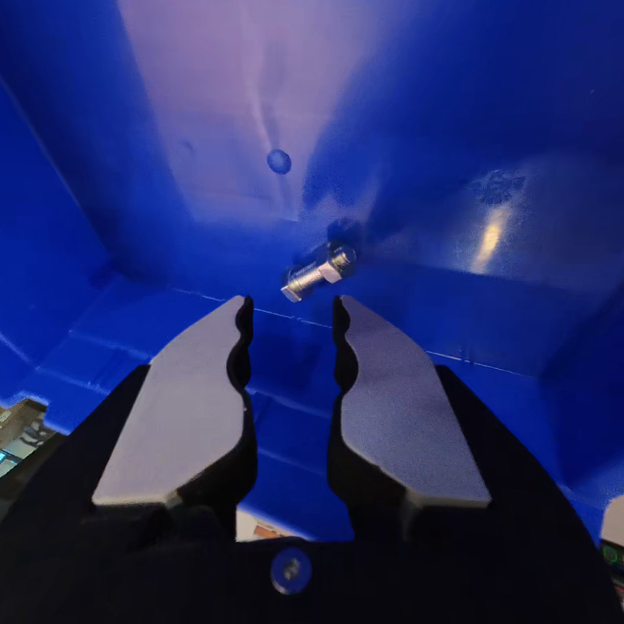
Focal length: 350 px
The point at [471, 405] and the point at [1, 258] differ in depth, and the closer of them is the point at [471, 405].
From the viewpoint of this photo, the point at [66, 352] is 7.8 in away.
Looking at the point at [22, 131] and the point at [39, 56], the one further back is the point at [22, 131].
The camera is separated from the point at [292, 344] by 7.6 in.
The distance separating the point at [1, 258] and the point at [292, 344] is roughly 6.0 in.
